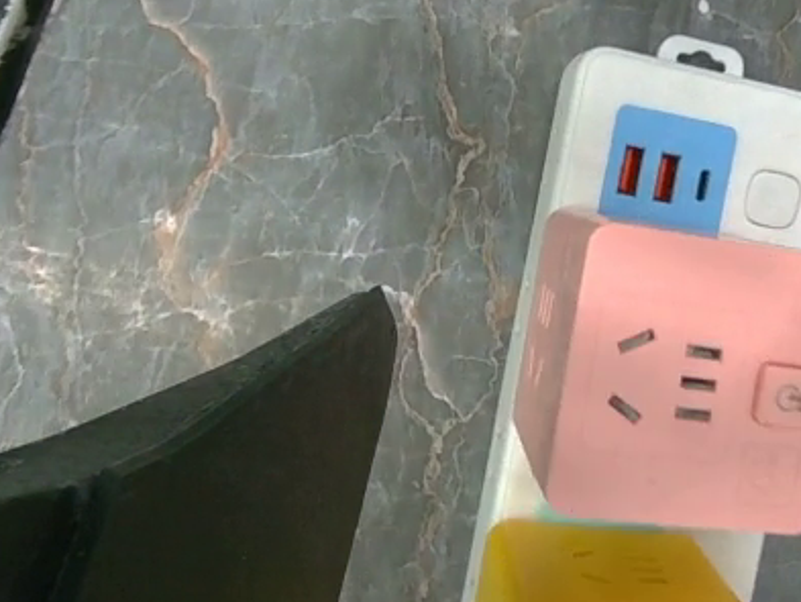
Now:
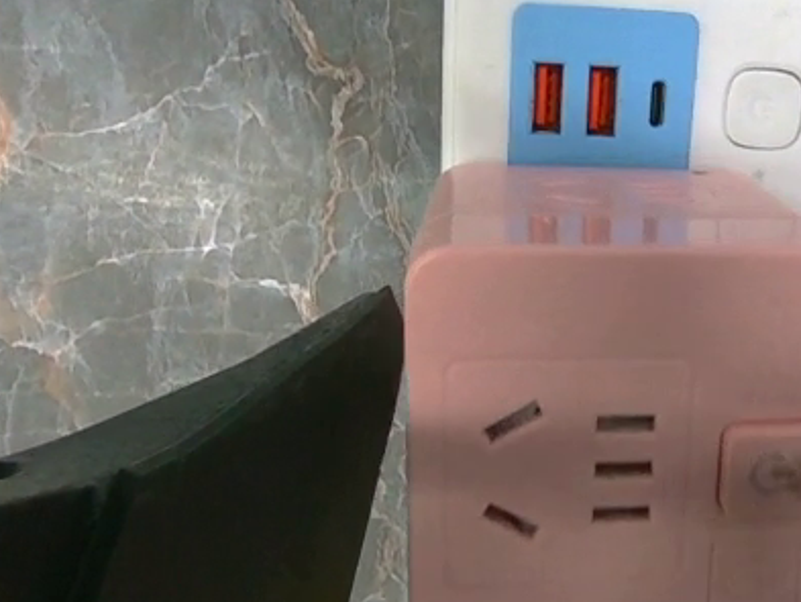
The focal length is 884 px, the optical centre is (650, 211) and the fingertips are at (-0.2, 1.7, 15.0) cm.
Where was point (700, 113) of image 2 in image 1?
[730, 196]
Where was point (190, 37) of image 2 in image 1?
[369, 99]
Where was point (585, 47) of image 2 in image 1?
[661, 140]
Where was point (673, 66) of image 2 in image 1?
[717, 161]
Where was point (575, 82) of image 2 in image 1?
[650, 163]
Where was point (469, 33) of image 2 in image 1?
[586, 119]
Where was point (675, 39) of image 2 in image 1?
[720, 143]
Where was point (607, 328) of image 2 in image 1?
[698, 287]
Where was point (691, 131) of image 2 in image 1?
[723, 208]
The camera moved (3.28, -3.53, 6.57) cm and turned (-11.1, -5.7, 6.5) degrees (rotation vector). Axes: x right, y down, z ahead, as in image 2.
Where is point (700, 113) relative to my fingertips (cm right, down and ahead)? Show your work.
Same point in image 1: (730, 196)
Lens distortion: small
With the camera's turn undone = (730, 196) rotated by (11.1, 5.7, -6.5) degrees = (811, 6)
Parallax in x = 811 - 700 = 111 px
Pixels from centre = 811 - 650 = 161 px
Depth = (focal length * move right - pixels from centre * move ahead) / parallax = (884 * 3.28 - 161 * 6.57) / 111 = (2899.52 - 1057.77) / 111 = 1841.75 / 111 = 16.6 cm
Right of the camera = (x - centre x) * depth / focal length = (700 - 650) * 16.6 / 884 = 0.9 cm
Down from the camera = (y - centre y) * depth / focal length = (113 - 211) * 16.6 / 884 = -1.8 cm
From the fingertips = (right, down, depth) - fingertips = (0.9, -1.8, 16.6) - (-0.2, 1.7, 15.0) = (1.1, -3.5, 1.6) cm
Is that point where the fingertips would close? no
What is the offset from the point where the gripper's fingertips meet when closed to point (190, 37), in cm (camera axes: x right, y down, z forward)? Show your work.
Same point in image 1: (369, 99)
Lens distortion: small
With the camera's turn undone = (369, 99) rotated by (11.1, 5.7, -6.5) degrees = (433, -47)
Parallax in x = 433 - 190 = 243 px
Pixels from centre = 433 - 650 = -217 px
Depth = (focal length * move right - pixels from centre * move ahead) / parallax = (884 * 3.28 - (-217) * 6.57) / 243 = (2899.52 - (-1425.69)) / 243 = 4325.21 / 243 = 17.8 cm
Right of the camera = (x - centre x) * depth / focal length = (190 - 650) * 17.8 / 884 = -9.3 cm
Down from the camera = (y - centre y) * depth / focal length = (37 - 211) * 17.8 / 884 = -3.5 cm
From the fingertips = (right, down, depth) - fingertips = (-9.3, -3.5, 17.8) - (-0.2, 1.7, 15.0) = (-9.1, -5.2, 2.8) cm
Is that point where the fingertips would close? no
